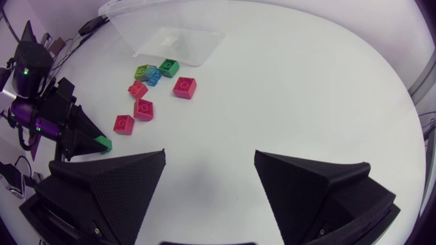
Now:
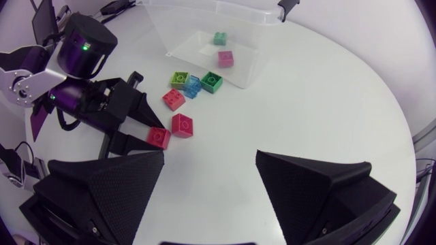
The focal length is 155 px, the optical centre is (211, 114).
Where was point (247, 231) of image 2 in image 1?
[218, 209]
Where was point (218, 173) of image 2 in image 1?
[179, 148]
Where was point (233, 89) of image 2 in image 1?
[189, 69]
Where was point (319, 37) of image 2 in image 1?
[282, 8]
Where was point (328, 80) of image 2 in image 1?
[293, 43]
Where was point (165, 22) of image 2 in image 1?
[122, 25]
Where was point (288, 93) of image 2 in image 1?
[247, 61]
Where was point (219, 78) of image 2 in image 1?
[174, 62]
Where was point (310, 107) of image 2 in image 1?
[273, 69]
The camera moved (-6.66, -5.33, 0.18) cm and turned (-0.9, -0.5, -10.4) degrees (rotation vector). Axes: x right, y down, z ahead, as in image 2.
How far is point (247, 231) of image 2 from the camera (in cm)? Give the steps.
Match in image 1: (218, 209)
Lens distortion: too large to triangulate
Estimated depth ≈ 18.3 cm
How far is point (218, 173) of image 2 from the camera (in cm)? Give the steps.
Match in image 1: (179, 148)
Lens distortion: small
With the camera's turn undone = (179, 148) rotated by (0.9, 0.5, 10.4) degrees = (175, 139)
Shift in x = 175 - 218 = -43 px
Pixels from centre = 175 - 211 = -36 px
Depth = (focal length * move right - pixels from centre * move ahead) / shift = (155 * (-6.66) - (-36) * 0.18) / (-43) = (-1032.3 - (-6.48)) / (-43) = -1025.82 / (-43) = 23.9 cm
